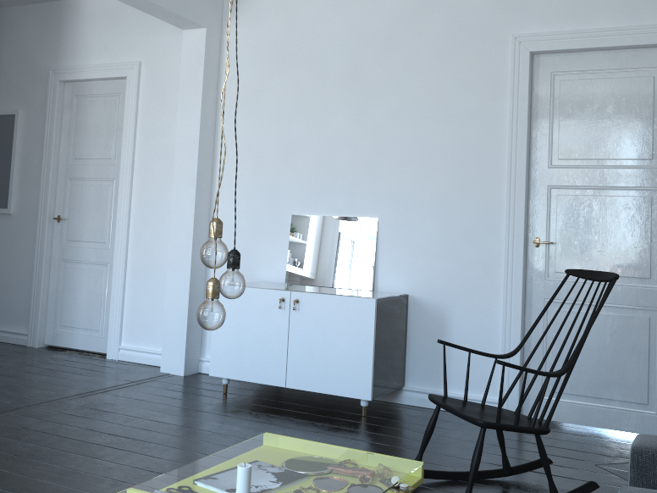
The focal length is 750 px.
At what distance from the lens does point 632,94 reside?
448 cm

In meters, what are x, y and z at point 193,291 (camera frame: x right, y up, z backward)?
(-1.02, -0.34, -5.75)

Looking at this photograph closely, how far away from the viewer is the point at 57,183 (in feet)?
22.0

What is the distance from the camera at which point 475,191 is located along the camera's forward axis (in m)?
4.88

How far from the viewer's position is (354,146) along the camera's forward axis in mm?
5292

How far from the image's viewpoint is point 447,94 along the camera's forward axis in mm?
4971

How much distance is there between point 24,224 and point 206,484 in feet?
9.74

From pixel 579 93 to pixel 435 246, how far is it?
136cm

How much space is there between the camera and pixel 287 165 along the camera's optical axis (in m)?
5.55

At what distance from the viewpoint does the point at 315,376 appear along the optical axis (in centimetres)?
479

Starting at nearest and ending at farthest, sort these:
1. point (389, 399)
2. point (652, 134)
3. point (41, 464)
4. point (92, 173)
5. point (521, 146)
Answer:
point (41, 464) < point (652, 134) < point (521, 146) < point (389, 399) < point (92, 173)

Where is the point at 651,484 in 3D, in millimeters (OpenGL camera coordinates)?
(1029, -753, -2423)

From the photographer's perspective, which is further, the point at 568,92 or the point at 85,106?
the point at 85,106

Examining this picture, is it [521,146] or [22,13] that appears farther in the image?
[22,13]

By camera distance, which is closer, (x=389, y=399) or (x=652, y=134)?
(x=652, y=134)

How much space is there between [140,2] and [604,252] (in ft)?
11.6

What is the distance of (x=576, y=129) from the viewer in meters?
4.63

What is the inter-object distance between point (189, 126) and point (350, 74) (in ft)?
4.38

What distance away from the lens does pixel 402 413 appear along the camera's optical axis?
4.84 m

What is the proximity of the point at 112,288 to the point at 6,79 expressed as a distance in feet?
7.77

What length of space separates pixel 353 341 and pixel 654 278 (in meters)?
1.85

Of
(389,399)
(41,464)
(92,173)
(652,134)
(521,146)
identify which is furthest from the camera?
(92,173)

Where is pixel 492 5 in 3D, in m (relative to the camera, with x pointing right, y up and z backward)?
(1.09, 1.61, -4.83)
